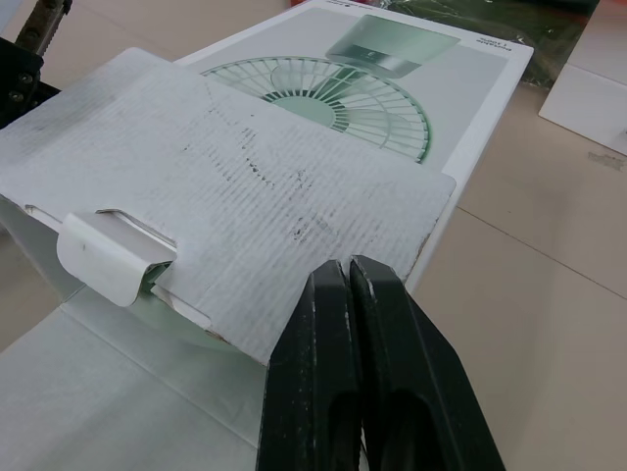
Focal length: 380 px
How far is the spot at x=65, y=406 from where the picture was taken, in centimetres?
It's 15.1 cm away.

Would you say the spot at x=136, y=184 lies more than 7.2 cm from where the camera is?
Yes

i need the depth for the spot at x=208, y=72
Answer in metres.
Around 0.175 m.

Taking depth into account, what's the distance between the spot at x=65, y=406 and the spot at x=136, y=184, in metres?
Straight line: 0.100 m.

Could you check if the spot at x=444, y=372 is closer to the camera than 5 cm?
No

